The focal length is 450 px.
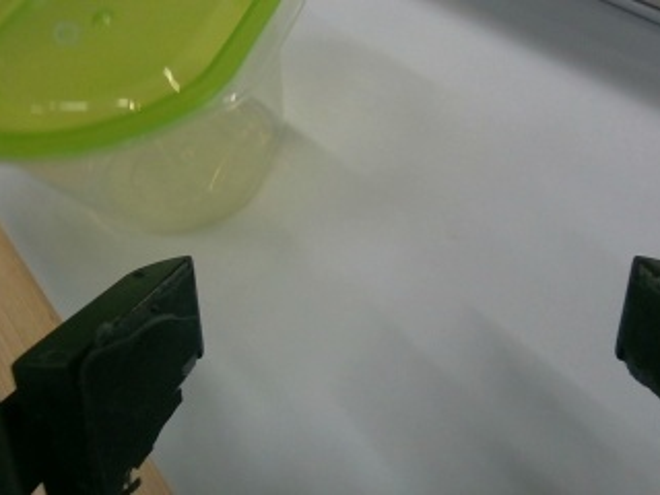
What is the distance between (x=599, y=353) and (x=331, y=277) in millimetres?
83

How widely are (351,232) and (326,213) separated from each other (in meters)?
0.012

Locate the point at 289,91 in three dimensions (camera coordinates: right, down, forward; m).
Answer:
(-0.017, -0.067, 0.193)

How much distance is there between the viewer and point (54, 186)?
18.8 cm

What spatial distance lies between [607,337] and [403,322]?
0.059 metres

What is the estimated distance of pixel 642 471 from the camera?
106 mm

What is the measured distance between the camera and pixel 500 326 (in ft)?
0.427

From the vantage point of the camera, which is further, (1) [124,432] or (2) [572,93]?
(2) [572,93]

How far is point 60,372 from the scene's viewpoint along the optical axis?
59mm

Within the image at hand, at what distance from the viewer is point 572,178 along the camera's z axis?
0.150 m

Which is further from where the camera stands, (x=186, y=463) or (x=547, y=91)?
(x=547, y=91)

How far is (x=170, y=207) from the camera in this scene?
0.174m

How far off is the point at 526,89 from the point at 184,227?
14.3 cm

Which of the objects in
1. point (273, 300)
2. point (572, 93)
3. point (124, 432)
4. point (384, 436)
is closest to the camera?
point (124, 432)

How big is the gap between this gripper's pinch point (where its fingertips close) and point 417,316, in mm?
31

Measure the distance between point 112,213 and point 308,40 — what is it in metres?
0.114

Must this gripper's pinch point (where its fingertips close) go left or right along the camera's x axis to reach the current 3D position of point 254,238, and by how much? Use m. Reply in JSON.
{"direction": "left", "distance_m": 0.045}

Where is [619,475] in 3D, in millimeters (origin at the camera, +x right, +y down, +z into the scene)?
(74, 58, 107)

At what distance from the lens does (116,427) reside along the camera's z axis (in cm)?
6.7

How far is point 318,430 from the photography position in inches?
4.98

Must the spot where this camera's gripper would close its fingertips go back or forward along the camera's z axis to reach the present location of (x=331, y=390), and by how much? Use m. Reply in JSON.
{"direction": "forward", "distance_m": 0.020}

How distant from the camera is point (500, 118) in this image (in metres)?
0.168

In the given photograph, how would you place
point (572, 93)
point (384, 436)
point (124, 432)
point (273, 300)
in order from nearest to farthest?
point (124, 432), point (384, 436), point (273, 300), point (572, 93)

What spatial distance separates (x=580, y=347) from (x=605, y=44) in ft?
0.439

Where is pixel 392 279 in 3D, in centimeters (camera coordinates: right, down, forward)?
(2.1, 1.0, 14.4)

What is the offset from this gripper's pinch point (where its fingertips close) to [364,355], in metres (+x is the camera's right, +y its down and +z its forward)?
(-0.008, 0.026, 0.023)

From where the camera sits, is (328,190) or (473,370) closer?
(473,370)
